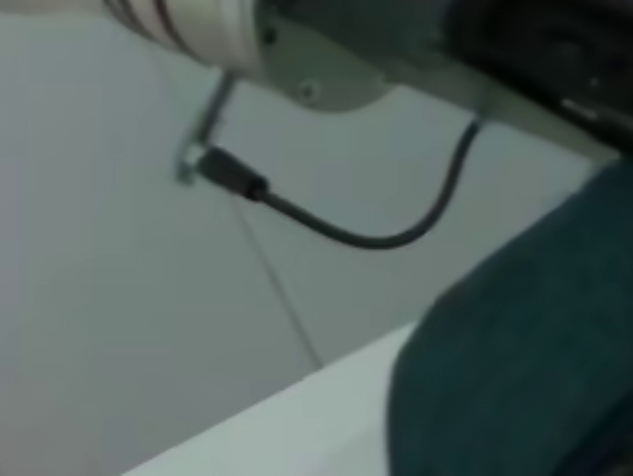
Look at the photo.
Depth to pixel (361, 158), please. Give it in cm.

150.0 cm from the camera.

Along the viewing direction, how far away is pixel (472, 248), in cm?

About 154.8 cm.

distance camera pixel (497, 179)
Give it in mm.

Maybe 1531 mm.

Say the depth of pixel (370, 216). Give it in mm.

Approximately 1513 mm.

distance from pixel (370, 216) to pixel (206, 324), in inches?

Best guess: 8.5 in.

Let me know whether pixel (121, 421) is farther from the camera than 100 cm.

yes

